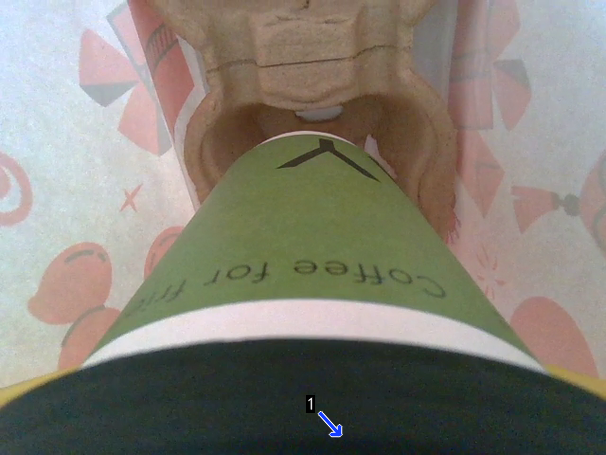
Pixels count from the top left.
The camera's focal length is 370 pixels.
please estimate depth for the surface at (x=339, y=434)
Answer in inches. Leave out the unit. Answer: 1.7
